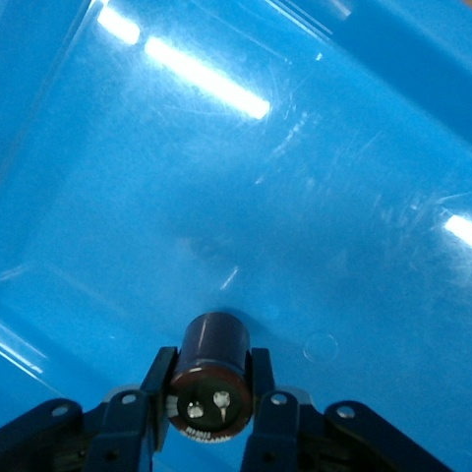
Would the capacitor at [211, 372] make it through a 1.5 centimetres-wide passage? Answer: No.
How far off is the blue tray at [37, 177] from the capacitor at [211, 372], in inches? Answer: 4.9 inches.
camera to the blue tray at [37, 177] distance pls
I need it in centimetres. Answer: 17.9 centimetres.
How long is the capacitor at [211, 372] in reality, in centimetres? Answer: 5.1 centimetres.
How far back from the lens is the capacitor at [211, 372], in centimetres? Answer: 12.7 centimetres.
